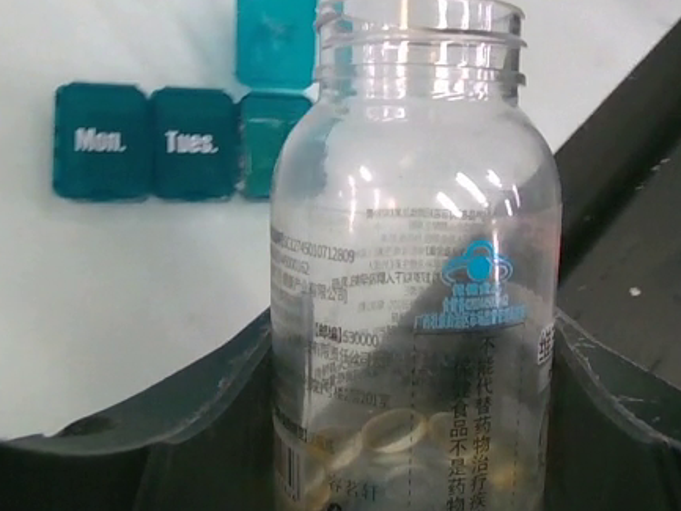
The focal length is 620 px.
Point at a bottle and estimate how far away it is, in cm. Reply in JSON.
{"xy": [414, 200], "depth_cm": 8.9}
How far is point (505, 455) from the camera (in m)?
0.098
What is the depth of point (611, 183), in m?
0.294
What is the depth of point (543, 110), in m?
0.286
